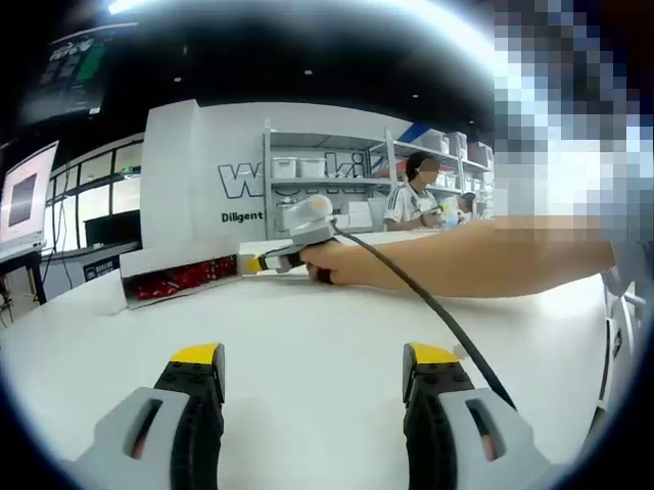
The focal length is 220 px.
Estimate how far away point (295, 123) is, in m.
2.542
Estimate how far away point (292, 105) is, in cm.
249.5
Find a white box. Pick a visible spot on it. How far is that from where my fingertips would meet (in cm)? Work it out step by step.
Where the fingertips would meet: at (320, 332), depth: about 12.4 cm
White box: at (312, 167), depth: about 218.9 cm
Ahead = object depth - fingertip depth = 218.9 - 12.4 = 206.5 cm
Right of the fingertips: about -13.1 cm
Down from the fingertips: about -91.2 cm
Straight-line distance = sqrt(ahead^2 + right^2 + down^2) = sqrt(206.5^2 + (-13.1)^2 + (-91.2)^2) = 226.1 cm
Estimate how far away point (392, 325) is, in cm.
22.0
